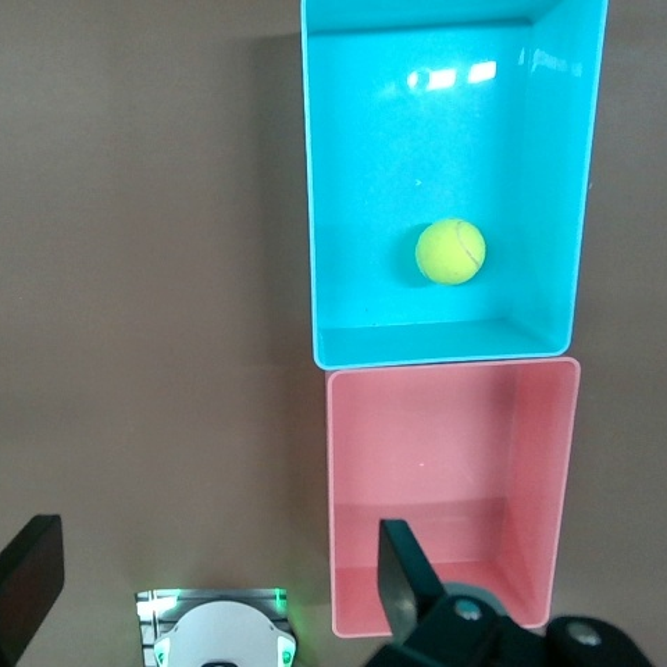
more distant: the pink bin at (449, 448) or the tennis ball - the pink bin
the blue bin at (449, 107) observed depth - 20.8 in
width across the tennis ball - 2.6 in
